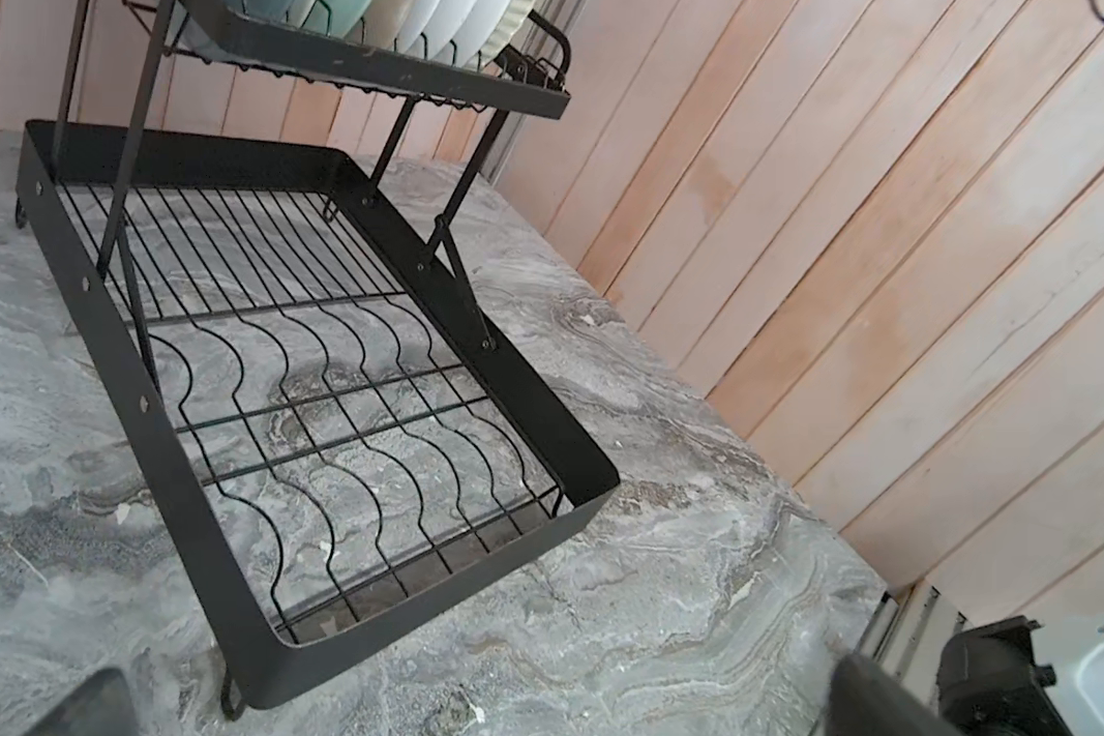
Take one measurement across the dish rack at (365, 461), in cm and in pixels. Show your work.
True span ≈ 34.4 cm
Edge pixels: (68, 306), (566, 95)
Span in pixels = √((566 − 68)² + (306 − 95)²) = 541 px
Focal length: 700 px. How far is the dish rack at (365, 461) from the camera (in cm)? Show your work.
Depth = focal length × true span ÷ span in pixels = 700 × 34.4 ÷ 541 = 44.5 cm
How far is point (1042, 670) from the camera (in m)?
0.398
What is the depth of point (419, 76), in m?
0.386
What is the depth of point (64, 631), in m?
0.329
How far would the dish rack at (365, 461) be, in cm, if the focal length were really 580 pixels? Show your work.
Depth = focal length × true span ÷ span in pixels = 580 × 34.4 ÷ 541 = 36.9 cm
